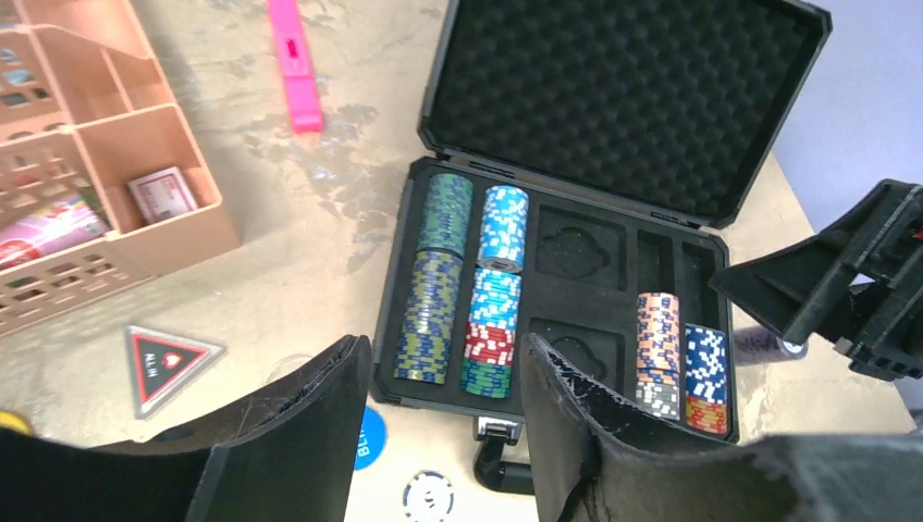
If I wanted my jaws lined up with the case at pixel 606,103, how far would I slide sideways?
0.14 m to the right

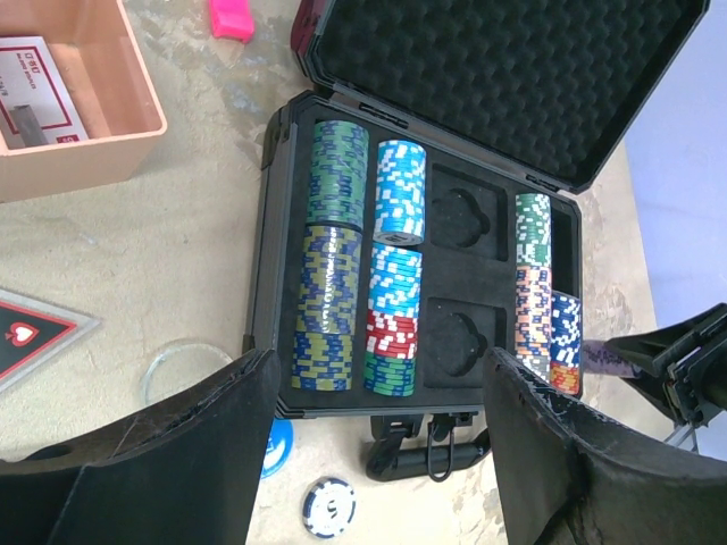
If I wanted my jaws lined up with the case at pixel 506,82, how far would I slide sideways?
0.09 m to the right

